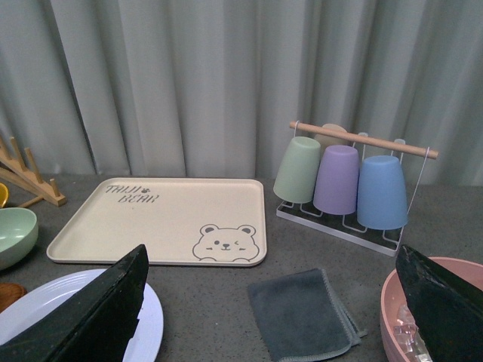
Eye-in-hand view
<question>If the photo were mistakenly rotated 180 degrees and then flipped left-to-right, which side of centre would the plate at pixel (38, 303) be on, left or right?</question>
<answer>Left.</answer>
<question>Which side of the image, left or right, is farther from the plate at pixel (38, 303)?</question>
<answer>Right.</answer>
